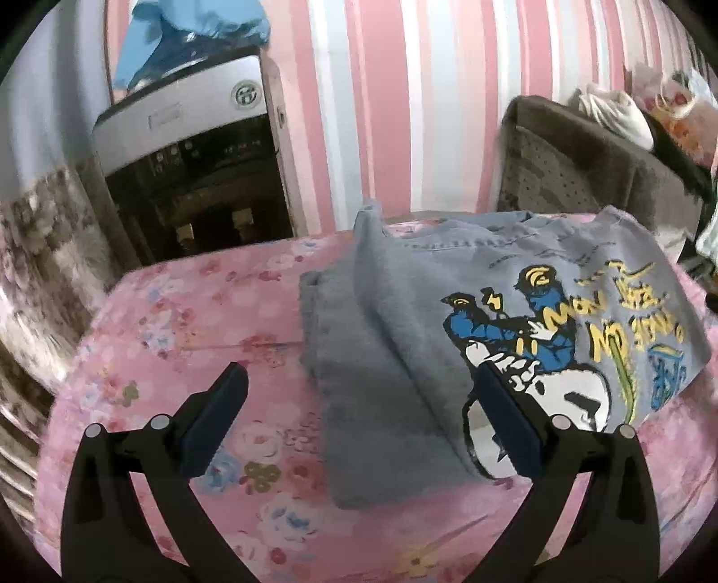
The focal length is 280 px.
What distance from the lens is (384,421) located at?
13.0 centimetres

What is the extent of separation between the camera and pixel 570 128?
428 millimetres

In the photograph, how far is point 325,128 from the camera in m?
0.650

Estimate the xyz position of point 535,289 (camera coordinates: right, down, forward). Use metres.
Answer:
(0.122, 0.001, 0.164)

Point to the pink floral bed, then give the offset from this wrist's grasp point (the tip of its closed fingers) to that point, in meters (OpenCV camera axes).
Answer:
[189, 314], offset (-0.189, -0.005, 0.137)

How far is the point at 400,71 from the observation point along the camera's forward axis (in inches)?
21.99

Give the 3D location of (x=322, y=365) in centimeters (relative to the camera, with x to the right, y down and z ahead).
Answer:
(-2.1, 4.6, 15.8)

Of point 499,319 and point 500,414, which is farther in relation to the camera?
point 499,319

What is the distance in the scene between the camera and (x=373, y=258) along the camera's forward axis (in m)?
0.198

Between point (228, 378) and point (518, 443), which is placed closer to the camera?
point (518, 443)

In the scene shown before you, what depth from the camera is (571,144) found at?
17.46 inches

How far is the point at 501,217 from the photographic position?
32.8cm

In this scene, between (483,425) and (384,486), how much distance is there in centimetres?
5.7

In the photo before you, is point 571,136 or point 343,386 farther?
point 571,136

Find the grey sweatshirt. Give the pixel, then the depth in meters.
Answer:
(449,323), 0.155 meters

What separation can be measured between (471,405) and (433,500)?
0.071m

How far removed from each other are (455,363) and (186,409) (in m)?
0.124

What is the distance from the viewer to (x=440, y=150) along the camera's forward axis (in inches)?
28.35

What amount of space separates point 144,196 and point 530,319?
57.8cm
